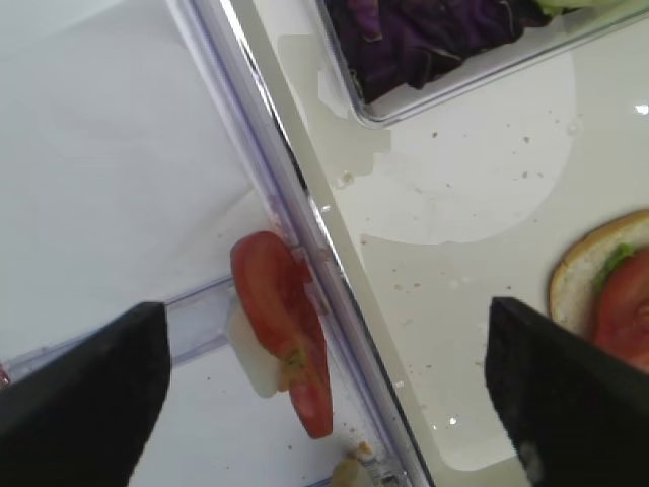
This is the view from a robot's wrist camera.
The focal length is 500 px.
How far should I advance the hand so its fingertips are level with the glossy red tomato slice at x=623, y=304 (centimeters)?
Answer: ~10.2 cm
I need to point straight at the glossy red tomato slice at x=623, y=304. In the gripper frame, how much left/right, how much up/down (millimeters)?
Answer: 141 mm to the right; 54 mm down
